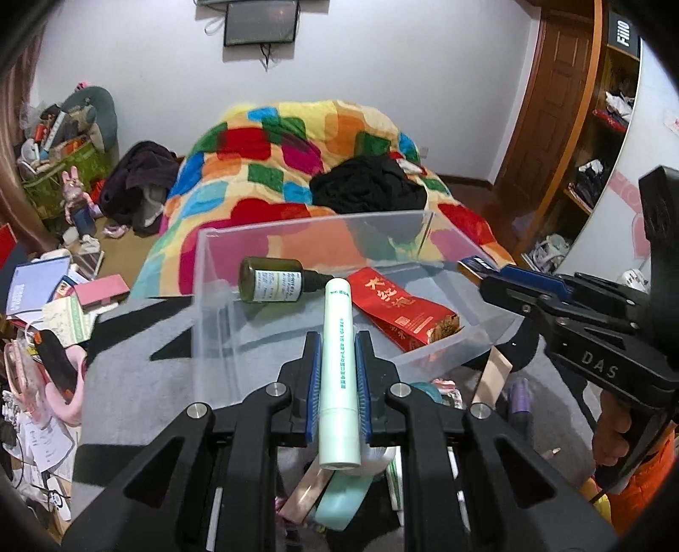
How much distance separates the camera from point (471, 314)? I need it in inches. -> around 10.1 inches
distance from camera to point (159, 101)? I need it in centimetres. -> around 100.9 centimetres
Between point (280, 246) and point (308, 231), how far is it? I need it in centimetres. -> around 3.0 centimetres
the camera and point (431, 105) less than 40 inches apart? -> no
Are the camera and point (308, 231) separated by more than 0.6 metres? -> no
